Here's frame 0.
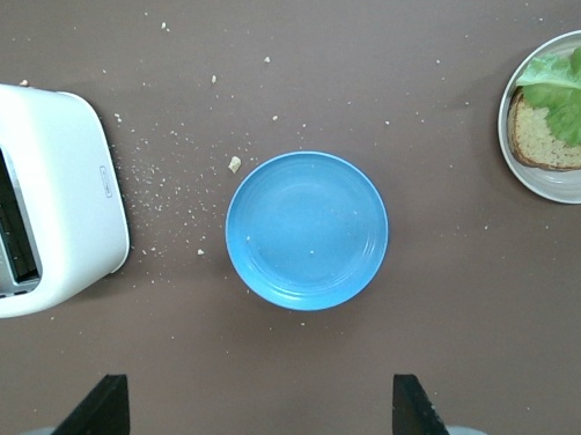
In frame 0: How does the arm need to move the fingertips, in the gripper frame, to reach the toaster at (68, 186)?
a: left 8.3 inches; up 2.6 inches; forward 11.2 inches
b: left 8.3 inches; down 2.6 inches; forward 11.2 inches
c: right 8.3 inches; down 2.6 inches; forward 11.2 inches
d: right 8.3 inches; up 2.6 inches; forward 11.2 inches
a: left 8.3 inches; up 2.6 inches; forward 11.2 inches
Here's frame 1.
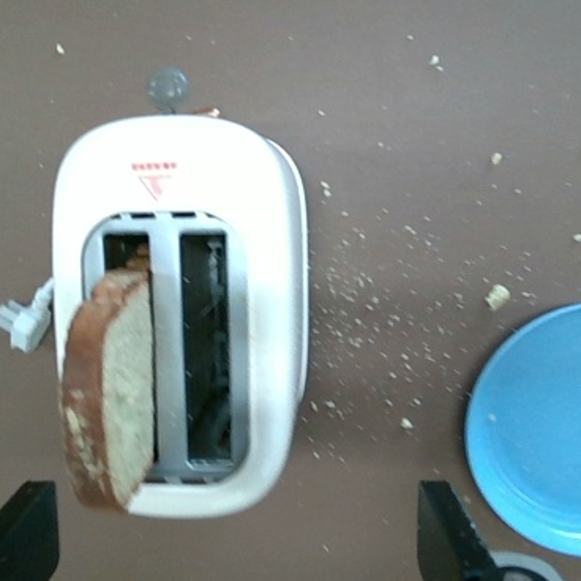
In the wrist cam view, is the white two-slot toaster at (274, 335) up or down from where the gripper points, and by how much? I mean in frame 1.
Up 0.4 inches
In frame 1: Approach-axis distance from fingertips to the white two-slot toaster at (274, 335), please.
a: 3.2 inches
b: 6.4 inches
b: 6.4 inches
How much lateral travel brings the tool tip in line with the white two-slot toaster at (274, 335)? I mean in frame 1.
Right 0.3 inches
